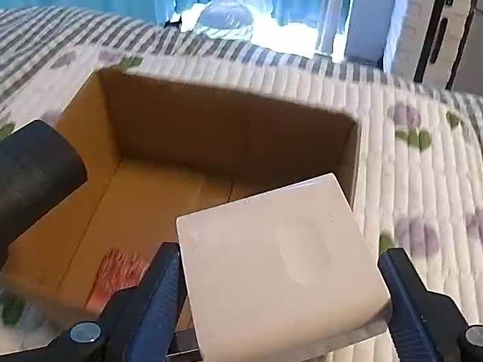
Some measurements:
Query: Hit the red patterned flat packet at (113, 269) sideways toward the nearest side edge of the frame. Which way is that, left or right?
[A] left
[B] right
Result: [A]
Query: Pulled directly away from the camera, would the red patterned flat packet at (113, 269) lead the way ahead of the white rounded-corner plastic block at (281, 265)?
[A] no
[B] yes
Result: [B]
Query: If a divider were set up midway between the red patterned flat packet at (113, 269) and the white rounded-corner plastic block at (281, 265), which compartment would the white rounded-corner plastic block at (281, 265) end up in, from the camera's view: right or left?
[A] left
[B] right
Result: [B]
